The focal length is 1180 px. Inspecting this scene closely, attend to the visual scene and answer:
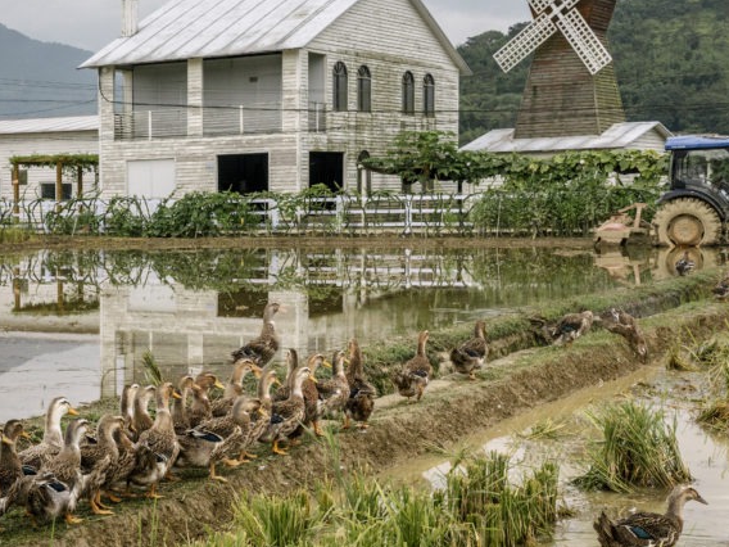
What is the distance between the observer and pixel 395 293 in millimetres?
20135

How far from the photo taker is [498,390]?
10668 mm

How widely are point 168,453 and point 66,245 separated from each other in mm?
29569

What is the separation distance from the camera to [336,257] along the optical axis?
97.3 ft

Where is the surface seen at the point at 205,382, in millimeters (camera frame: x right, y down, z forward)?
(-1228, 841, 9207)

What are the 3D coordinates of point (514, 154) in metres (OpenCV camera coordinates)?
(4.95, -3.93, 39.09)

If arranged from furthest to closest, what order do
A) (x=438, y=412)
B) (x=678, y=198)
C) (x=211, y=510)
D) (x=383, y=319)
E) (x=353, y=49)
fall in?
(x=353, y=49) > (x=678, y=198) > (x=383, y=319) > (x=438, y=412) > (x=211, y=510)

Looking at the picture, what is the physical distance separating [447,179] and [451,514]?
3332cm

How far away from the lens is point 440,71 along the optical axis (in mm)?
44596

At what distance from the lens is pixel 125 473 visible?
22.3 ft

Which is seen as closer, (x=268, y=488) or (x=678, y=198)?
(x=268, y=488)

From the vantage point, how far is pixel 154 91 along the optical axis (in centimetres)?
4340

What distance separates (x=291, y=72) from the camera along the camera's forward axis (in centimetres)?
3854

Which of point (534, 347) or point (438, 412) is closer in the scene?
point (438, 412)

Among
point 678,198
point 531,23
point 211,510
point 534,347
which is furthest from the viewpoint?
point 531,23

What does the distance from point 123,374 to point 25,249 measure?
23.4 m

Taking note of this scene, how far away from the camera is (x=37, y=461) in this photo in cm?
687

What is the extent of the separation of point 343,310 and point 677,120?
4416 cm

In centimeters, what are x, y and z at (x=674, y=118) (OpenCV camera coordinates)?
(1527, -762, 5801)

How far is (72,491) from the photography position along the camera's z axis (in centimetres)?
644

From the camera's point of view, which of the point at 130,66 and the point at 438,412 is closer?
the point at 438,412

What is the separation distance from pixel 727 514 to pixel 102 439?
3.85m

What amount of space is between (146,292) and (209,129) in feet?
70.5
